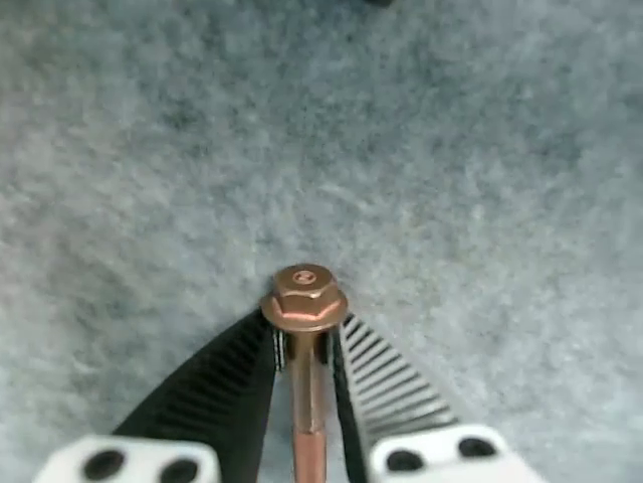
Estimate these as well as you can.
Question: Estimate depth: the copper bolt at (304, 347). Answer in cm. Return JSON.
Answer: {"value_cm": 11.3}

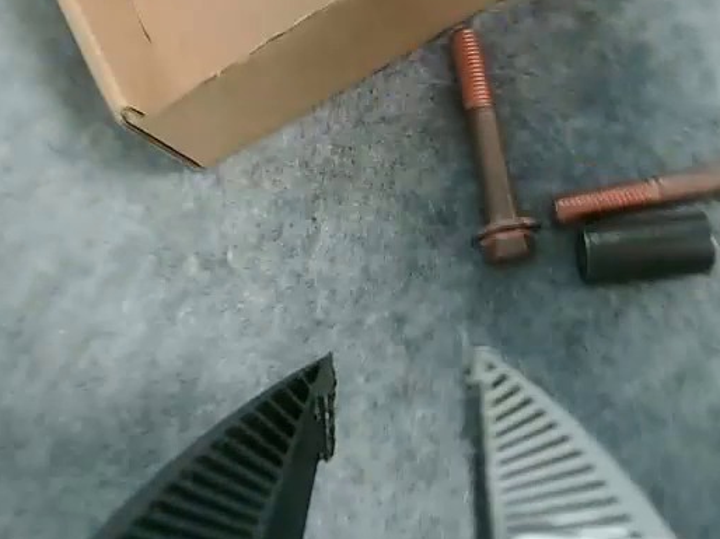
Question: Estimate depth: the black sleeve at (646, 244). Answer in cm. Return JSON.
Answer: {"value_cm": 17.5}

